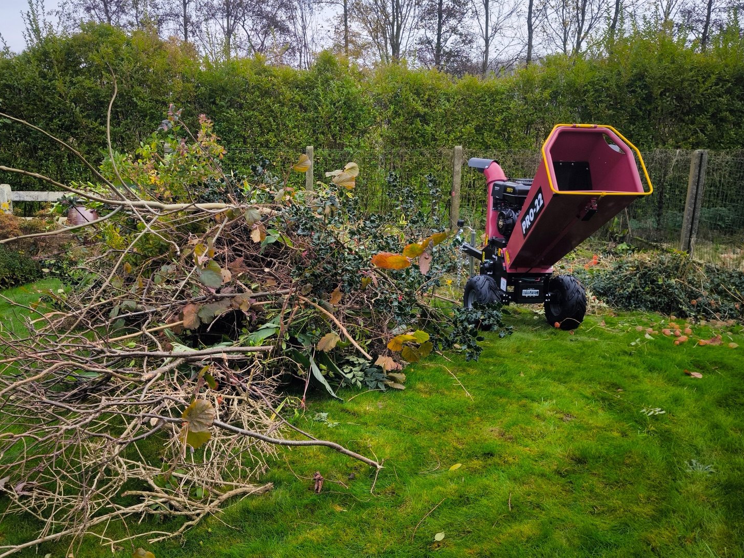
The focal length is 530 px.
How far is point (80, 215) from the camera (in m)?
6.30
